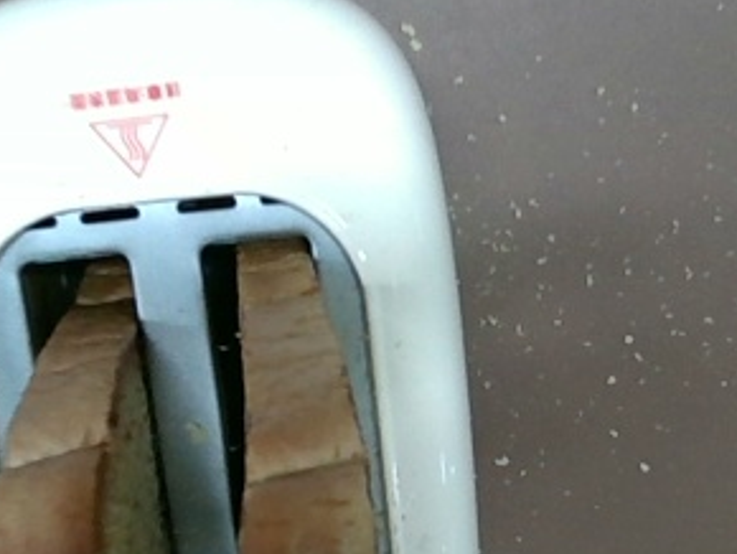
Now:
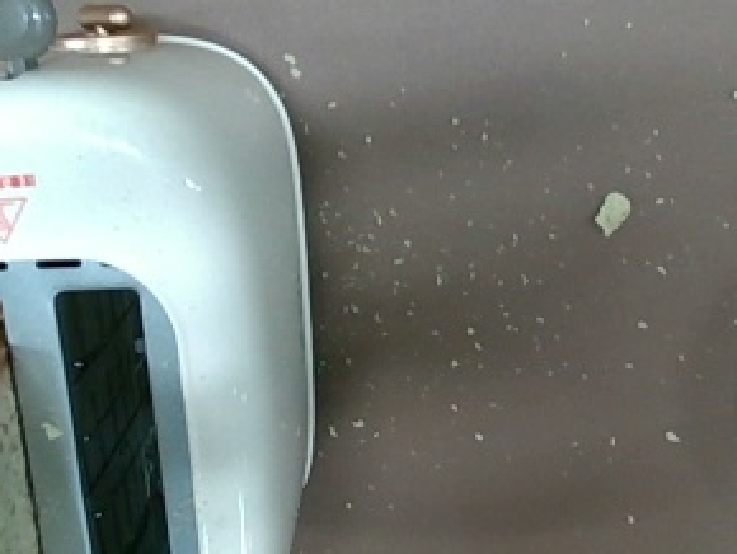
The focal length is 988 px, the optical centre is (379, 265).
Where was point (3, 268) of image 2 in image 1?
[134, 214]
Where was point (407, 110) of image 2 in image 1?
[545, 81]
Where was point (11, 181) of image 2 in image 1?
[149, 93]
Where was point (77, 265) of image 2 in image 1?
[230, 205]
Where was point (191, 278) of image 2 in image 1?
[382, 211]
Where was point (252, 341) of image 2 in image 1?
[451, 301]
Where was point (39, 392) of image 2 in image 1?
[179, 383]
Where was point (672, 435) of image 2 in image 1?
out of view
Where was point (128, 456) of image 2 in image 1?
hidden
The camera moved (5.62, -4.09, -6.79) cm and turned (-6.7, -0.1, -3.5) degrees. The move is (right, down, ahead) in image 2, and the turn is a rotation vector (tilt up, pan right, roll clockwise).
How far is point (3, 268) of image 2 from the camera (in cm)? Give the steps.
Match in image 1: (134, 214)
Lens distortion: small
Corrected for the turn = (134, 214) rotated by (6.7, 0.1, 3.5) degrees = (140, 82)
Disparity in y = 82 − 268 = -186 px
Pixels from centre = 82 − 265 = -183 px
Depth = (focal length × move down − pixels from centre × move ahead) ÷ disparity = (988 × (-4.09) − (-183) × (-6.79)) ÷ (-186) = (-4040.92 − 1242.57) ÷ (-186) = -5283.49 ÷ (-186) = 28.4 cm
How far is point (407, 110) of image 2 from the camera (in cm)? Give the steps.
Match in image 1: (545, 81)
Lens distortion: small
Corrected for the turn = (545, 81) rotated by (6.7, 0.1, 3.5) degrees = (566, -31)
Disparity in x = 566 − 407 = 159 px
Pixels from centre = 566 − 379 = 187 px
Depth = (focal length × move right − pixels from centre × move ahead) ÷ disparity = (988 × 5.62 − 187 × (-6.79)) ÷ 159 = (5552.56 − (-1269.73)) ÷ 159 = 6822.29 ÷ 159 = 42.9 cm
